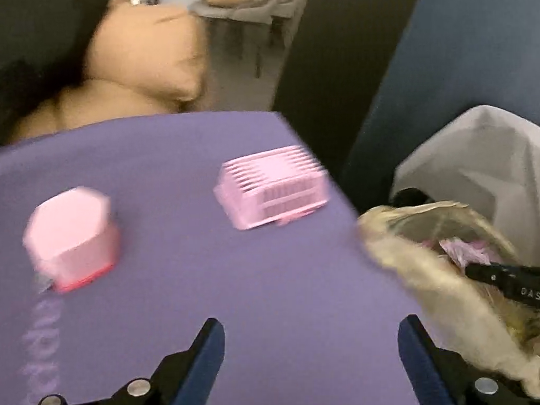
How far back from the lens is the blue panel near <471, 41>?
about 32.8 centimetres
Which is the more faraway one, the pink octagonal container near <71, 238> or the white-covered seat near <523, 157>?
the white-covered seat
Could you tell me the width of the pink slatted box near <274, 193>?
about 6.4 centimetres
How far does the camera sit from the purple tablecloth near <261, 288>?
about 21.6 centimetres
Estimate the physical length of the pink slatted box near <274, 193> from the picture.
about 9.3 centimetres
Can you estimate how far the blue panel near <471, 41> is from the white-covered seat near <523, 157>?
about 17.0 centimetres
